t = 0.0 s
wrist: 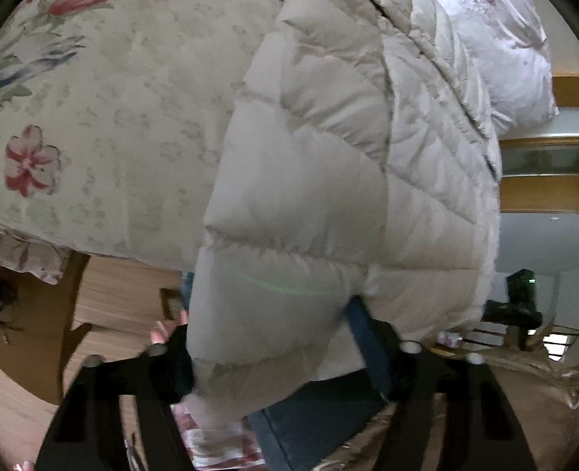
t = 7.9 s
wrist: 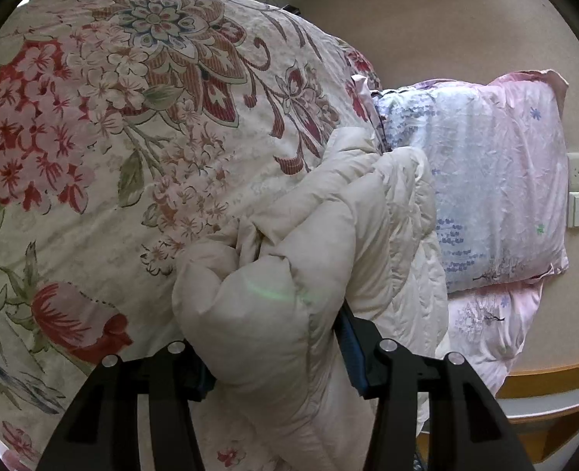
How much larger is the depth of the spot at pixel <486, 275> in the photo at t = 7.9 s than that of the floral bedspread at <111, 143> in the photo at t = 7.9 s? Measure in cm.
25
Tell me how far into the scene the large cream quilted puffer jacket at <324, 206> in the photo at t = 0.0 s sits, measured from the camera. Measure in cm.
8
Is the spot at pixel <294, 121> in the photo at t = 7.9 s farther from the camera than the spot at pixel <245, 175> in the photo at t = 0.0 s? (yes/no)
yes
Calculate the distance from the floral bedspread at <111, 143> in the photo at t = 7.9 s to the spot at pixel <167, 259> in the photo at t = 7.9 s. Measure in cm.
6
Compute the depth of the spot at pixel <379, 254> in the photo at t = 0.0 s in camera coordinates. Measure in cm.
11
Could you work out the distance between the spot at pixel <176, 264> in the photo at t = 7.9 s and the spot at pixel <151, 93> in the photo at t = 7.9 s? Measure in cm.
9
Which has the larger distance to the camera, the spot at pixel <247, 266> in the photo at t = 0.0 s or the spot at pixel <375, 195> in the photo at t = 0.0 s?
spot at pixel <375, 195> in the photo at t = 0.0 s
